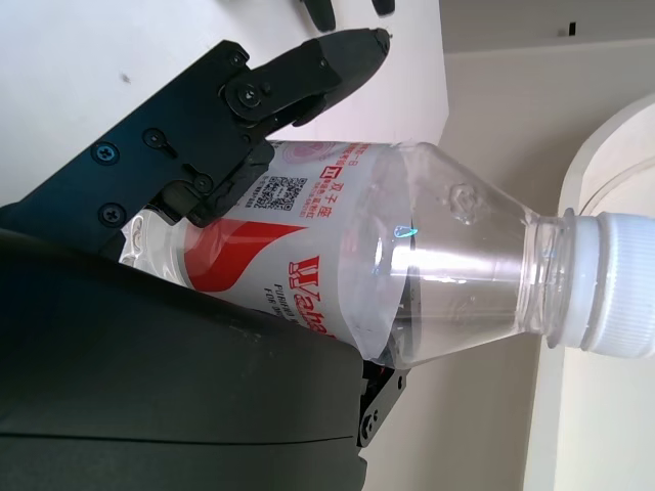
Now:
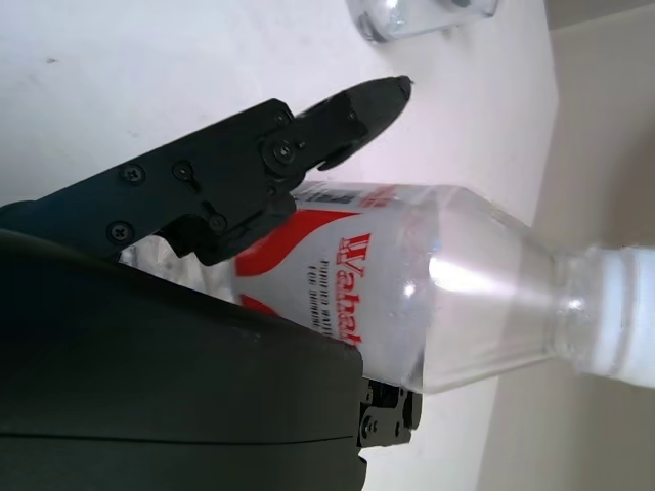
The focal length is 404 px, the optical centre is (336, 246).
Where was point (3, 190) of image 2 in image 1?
out of view
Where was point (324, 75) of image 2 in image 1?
[136, 18]
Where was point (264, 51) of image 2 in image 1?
out of view
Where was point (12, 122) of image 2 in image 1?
out of view
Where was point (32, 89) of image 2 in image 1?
out of view
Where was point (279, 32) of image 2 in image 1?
out of view
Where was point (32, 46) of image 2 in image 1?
out of view
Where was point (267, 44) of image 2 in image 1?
out of view
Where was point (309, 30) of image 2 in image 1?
out of view
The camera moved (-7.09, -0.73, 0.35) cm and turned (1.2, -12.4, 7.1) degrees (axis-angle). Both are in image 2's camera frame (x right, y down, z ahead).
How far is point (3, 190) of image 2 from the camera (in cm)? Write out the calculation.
Same point in image 1: out of view, so can't triangulate
Depth by eye ≈ 12.9 cm
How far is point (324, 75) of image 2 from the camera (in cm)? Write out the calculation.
Same point in image 1: (136, 18)
Lens distortion: small
Without the rotation = (136, 18) rotated by (-1.2, 12.4, -7.1) degrees = (214, 66)
Disparity in x = 214 - 324 = -110 px
Pixels from centre = 214 - 336 = -122 px
Depth = (focal length * move right - pixels from centre * move ahead) / disparity = (404 * (-7.09) - (-122) * 0.35) / (-110) = (-2864.36 - (-42.7)) / (-110) = -2821.66 / (-110) = 25.7 cm
